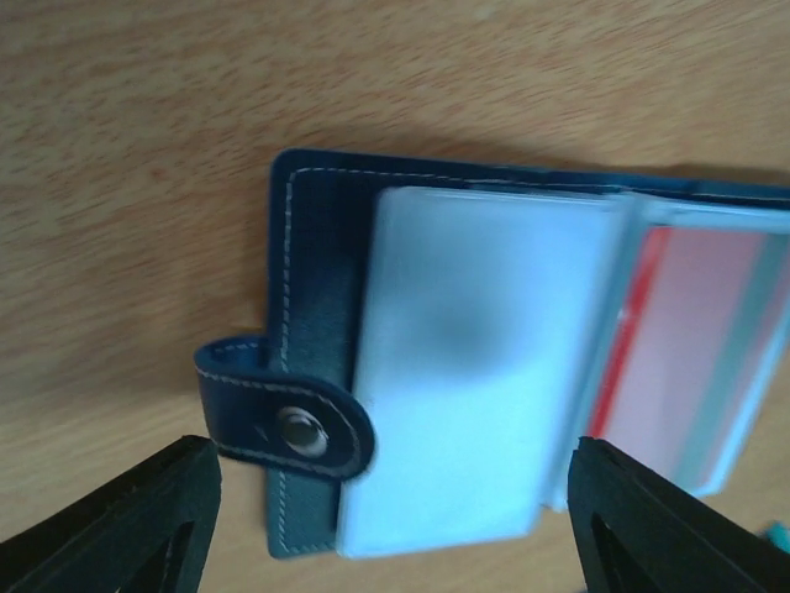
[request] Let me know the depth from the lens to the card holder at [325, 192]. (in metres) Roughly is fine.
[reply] 0.09
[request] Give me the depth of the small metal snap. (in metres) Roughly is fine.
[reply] 0.09
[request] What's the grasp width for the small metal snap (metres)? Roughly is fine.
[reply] 0.01
